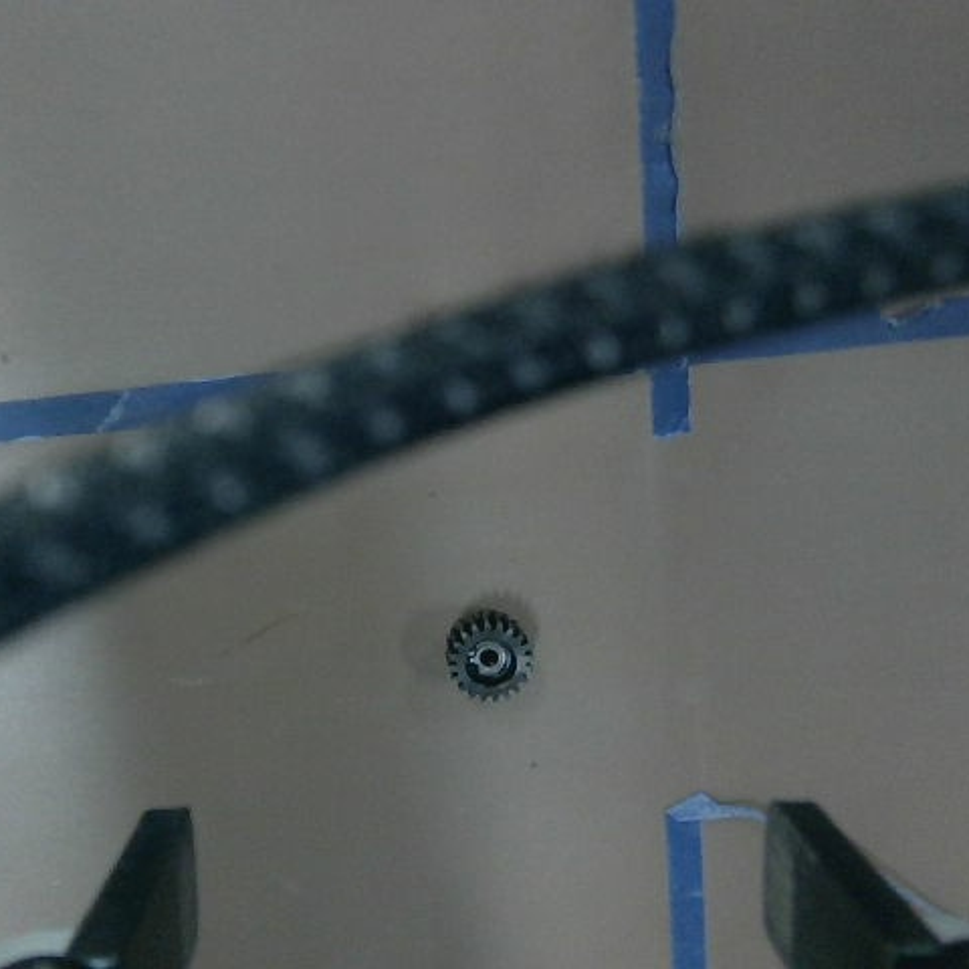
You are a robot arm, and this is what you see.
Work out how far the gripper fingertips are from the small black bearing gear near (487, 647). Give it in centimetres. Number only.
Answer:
8.4
